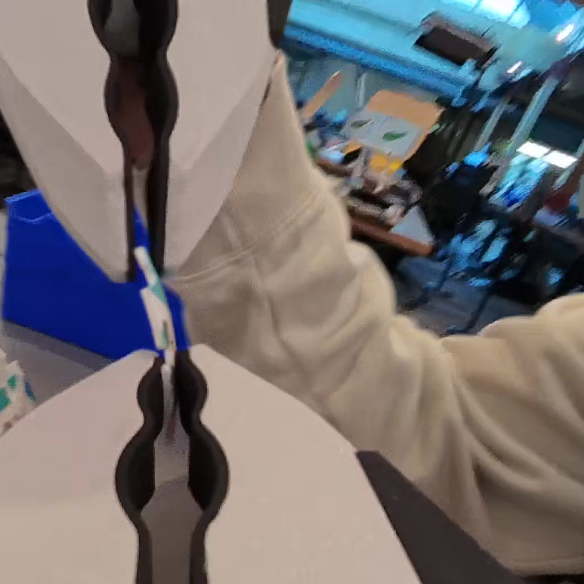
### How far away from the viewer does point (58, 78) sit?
12.5 cm.

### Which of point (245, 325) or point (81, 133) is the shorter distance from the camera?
Point (81, 133) is nearer.

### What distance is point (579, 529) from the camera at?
Looks like 35.9 cm.

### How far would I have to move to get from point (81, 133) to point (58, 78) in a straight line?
About 1.3 cm apart.

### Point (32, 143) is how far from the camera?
Looks like 12.3 cm.

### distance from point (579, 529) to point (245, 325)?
Roughly 22.7 cm.

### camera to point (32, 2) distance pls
I'd say 12.9 cm.

